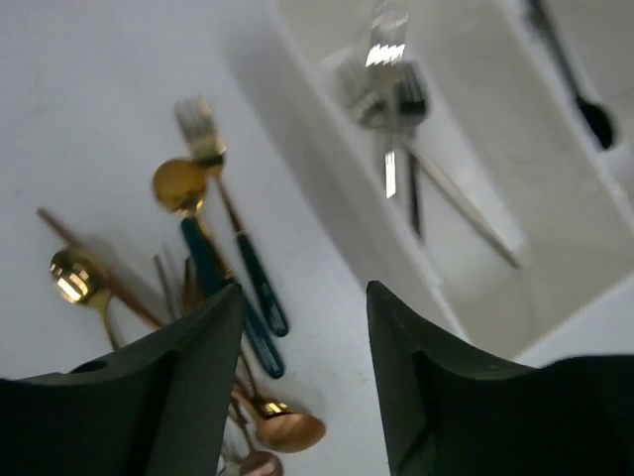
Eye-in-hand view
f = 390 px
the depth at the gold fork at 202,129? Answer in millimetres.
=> Somewhere near 314 millimetres.
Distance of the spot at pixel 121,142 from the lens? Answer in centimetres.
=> I'd estimate 30.3 centimetres.
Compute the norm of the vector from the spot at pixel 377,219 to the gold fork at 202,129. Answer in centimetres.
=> Around 16.3 centimetres.
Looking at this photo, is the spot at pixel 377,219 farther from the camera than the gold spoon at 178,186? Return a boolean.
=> False
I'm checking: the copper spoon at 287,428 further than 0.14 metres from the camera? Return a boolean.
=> True
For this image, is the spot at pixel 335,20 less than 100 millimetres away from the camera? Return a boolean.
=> False
